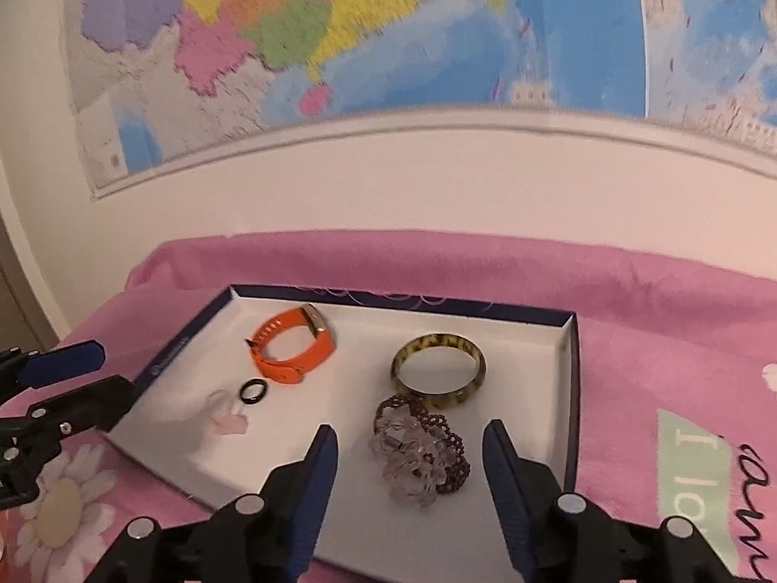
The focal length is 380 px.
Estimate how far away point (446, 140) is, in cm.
28.4
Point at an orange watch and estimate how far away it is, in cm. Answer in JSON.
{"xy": [290, 371], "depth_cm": 25.3}
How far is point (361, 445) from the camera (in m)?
0.217
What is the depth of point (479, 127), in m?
0.267
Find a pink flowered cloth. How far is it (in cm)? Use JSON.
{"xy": [723, 413], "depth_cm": 18.2}
